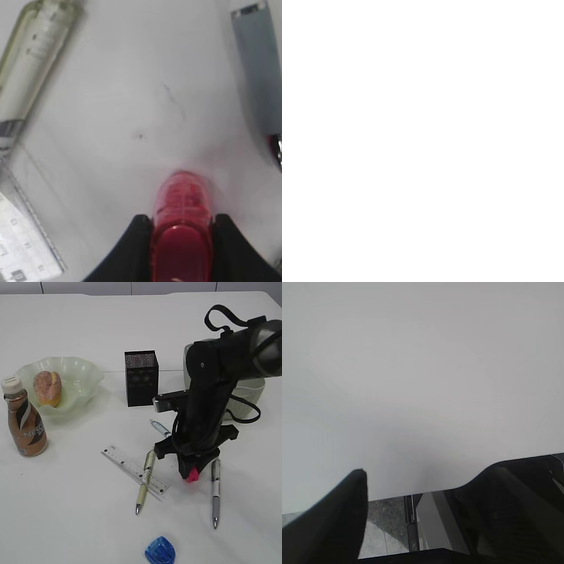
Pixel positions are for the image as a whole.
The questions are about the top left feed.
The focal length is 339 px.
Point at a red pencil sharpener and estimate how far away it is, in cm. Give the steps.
Position in the image: (181, 239)
Endpoints: (152, 235), (210, 235)
Size in pixels = 210 - 152 = 58 px
Actual size ~ 1.8 cm
Distance from the camera = focal length * actual size / size in pixels = 339 * 1.8 / 58 = 10.5 cm
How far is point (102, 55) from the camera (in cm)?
11.7
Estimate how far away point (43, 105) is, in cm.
12.4
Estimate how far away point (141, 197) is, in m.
0.135
